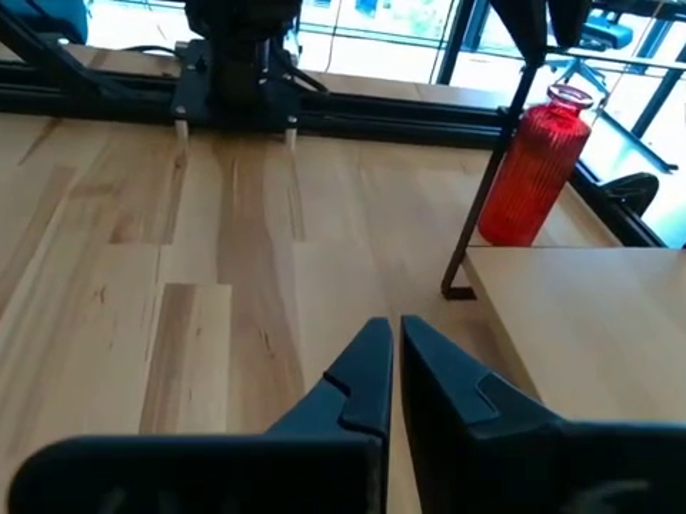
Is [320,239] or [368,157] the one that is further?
[368,157]

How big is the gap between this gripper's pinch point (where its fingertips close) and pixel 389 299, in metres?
0.231

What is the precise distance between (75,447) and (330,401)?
0.036 metres

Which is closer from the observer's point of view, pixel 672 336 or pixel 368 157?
pixel 672 336

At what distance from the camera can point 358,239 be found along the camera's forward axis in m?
0.386

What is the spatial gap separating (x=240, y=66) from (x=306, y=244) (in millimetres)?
200

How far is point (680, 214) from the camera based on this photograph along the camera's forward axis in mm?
2326

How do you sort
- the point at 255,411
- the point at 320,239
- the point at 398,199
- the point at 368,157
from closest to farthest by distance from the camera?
the point at 255,411 → the point at 320,239 → the point at 398,199 → the point at 368,157

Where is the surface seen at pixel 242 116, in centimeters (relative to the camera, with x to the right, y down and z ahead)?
(-10.0, -14.1, 46.5)

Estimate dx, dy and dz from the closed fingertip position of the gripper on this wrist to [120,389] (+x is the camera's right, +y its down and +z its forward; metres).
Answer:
(-0.134, 0.054, 0.145)

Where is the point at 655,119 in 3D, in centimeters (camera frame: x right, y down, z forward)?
(221.8, -98.0, 323.5)

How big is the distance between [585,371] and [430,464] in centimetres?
22.2

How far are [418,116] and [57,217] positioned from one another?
1.304ft

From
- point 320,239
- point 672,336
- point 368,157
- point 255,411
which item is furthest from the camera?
point 368,157

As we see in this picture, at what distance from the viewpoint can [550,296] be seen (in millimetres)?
300

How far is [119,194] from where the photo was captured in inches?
14.89

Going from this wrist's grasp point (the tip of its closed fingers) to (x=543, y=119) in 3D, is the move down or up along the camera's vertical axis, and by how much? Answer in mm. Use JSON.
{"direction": "up", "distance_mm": 123}

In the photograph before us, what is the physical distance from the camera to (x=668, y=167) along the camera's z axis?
2733mm

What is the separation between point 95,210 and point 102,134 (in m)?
0.118

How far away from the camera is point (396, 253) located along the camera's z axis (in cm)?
37.9

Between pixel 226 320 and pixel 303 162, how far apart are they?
21.3cm

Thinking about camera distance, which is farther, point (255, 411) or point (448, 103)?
point (448, 103)

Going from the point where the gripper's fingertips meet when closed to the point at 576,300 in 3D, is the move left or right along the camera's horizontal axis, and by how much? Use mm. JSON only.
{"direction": "right", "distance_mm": 140}

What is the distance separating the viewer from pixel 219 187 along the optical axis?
0.407 m

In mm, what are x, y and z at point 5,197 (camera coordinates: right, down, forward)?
(-256, -45, 353)

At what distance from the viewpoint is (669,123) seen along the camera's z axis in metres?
3.272

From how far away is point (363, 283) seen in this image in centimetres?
34.7
